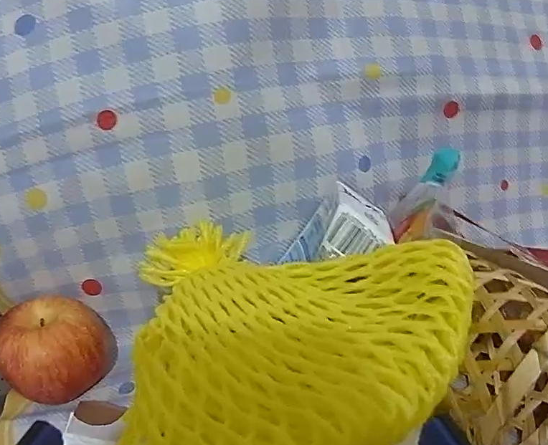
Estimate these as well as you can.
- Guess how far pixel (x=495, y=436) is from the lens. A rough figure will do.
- 0.15m
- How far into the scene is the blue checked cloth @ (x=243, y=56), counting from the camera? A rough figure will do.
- 0.26m
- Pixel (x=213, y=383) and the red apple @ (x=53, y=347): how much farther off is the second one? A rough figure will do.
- 0.10m
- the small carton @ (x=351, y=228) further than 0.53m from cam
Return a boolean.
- false
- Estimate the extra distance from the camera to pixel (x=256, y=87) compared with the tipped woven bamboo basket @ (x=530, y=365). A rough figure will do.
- 0.12m
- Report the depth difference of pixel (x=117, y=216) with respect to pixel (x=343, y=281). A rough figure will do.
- 0.08m
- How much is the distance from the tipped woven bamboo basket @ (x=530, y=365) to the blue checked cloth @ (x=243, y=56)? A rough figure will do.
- 0.23m
